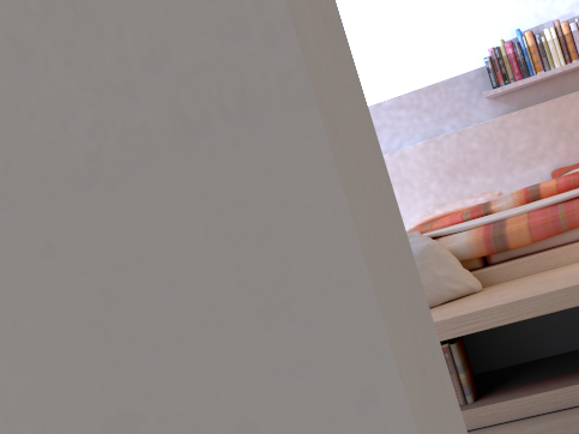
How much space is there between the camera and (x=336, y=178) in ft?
2.96

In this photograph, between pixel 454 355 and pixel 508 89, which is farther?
pixel 508 89

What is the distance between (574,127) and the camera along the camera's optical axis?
20.3 feet

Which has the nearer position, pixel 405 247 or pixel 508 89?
pixel 405 247

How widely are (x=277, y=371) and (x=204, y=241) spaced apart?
13 centimetres

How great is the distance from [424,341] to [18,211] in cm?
41

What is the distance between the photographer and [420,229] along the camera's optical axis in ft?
17.8

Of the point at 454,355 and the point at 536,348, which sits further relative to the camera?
the point at 536,348

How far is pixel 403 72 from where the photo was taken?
6536 mm

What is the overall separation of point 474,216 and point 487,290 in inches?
80.7

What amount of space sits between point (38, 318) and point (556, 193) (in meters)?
4.51

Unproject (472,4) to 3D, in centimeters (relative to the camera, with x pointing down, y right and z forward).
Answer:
(-125, 107, 640)

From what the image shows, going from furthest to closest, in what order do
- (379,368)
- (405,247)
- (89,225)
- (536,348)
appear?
1. (536,348)
2. (405,247)
3. (89,225)
4. (379,368)

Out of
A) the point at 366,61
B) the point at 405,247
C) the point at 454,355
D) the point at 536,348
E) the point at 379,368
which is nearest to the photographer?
the point at 379,368

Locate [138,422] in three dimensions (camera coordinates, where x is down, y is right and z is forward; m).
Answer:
(0.19, -0.14, 0.97)

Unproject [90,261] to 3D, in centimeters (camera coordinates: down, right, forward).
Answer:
(4, -18, 97)

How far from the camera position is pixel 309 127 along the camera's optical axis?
2.97 ft

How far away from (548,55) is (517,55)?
0.17 meters

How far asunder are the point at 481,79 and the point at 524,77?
0.34 meters

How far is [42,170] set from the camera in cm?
98

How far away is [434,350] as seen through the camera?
1063mm

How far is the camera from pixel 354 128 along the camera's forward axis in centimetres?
101

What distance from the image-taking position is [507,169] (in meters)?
6.29
